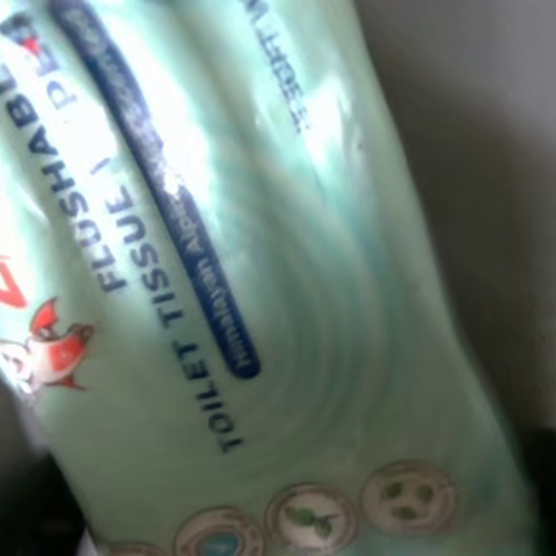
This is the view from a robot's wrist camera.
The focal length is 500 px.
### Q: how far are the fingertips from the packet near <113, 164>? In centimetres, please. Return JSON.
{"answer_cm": 6.4}

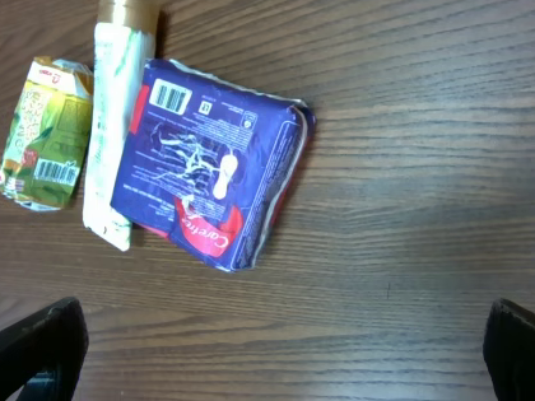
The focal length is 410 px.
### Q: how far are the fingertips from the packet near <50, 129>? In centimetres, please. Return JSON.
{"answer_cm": 34.4}

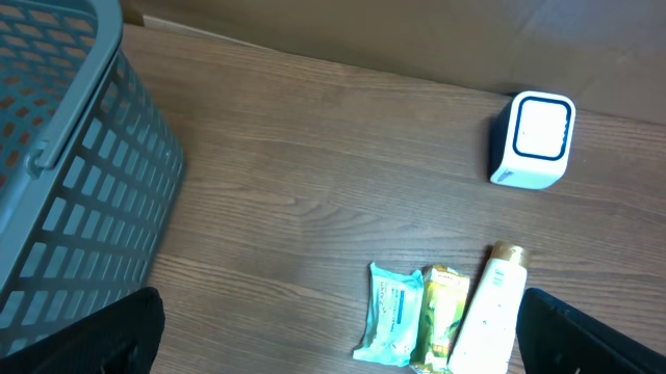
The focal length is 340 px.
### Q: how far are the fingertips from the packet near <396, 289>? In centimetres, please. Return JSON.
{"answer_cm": 37.5}

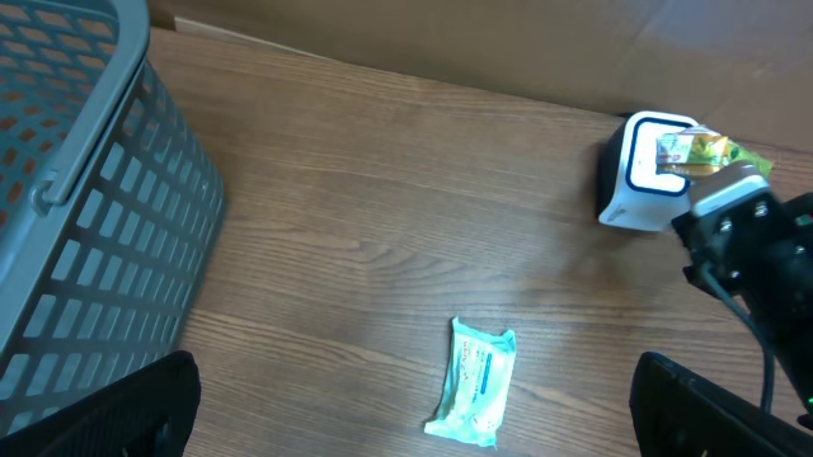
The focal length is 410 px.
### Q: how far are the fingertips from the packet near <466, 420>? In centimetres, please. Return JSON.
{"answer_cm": 37.8}

